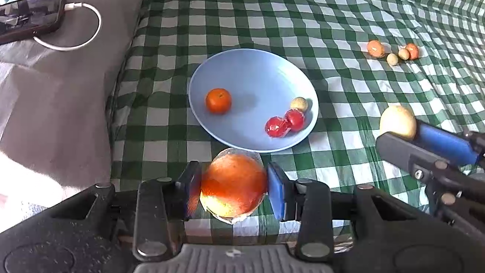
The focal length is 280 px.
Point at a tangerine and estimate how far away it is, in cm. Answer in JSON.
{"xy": [218, 100], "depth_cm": 39.1}
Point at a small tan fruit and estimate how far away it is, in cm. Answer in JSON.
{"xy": [299, 104], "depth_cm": 41.4}
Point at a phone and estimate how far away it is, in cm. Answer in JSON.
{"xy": [12, 19], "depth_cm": 24.7}
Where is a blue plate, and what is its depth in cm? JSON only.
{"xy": [243, 72], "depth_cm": 46.0}
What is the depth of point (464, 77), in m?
0.55
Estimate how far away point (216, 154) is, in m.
0.37
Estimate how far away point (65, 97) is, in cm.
25.6
